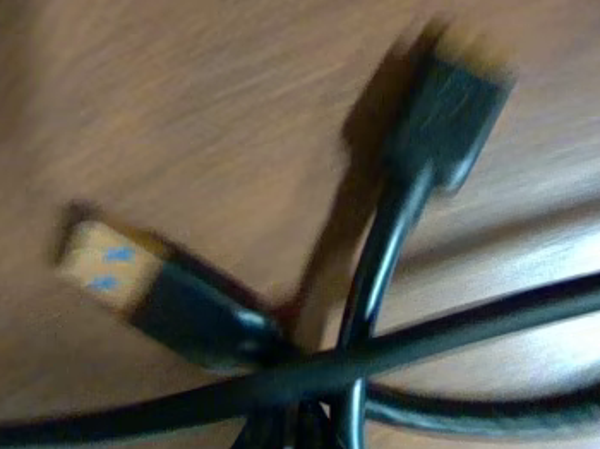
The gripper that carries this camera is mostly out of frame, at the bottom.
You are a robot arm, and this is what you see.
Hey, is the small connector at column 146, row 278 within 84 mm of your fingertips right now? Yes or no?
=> Yes
